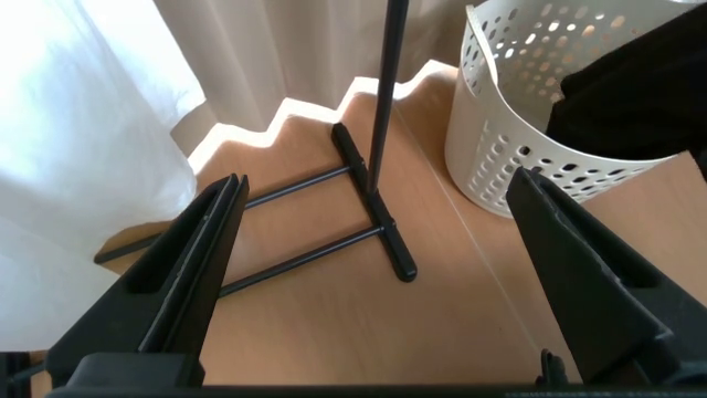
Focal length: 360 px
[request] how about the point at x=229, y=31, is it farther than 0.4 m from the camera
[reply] Yes
